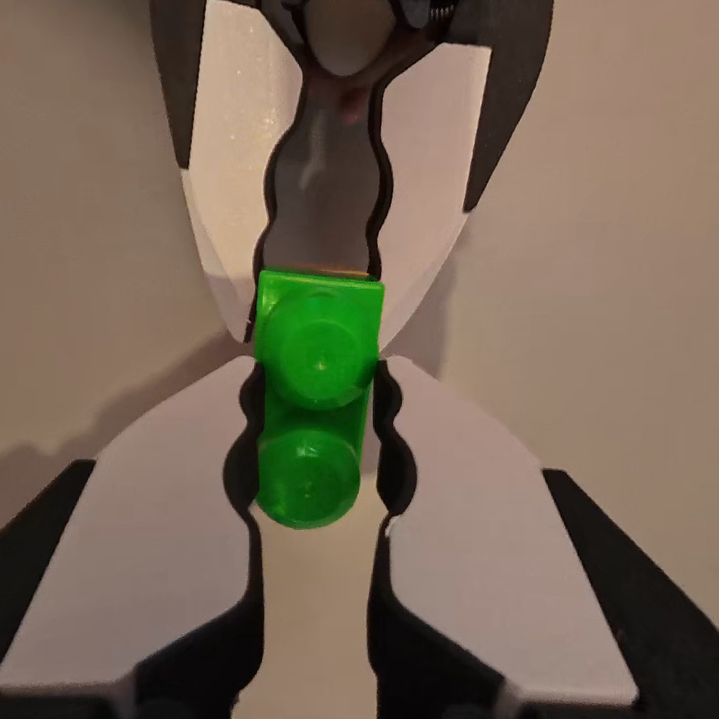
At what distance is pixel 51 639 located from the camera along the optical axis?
6.2 centimetres

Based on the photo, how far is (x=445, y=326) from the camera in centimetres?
30.0

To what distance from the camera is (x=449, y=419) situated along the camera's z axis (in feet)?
0.348

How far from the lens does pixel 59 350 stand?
0.304m

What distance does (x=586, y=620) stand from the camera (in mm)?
70

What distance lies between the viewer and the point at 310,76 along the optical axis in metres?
0.199

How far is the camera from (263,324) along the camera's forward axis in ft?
0.480
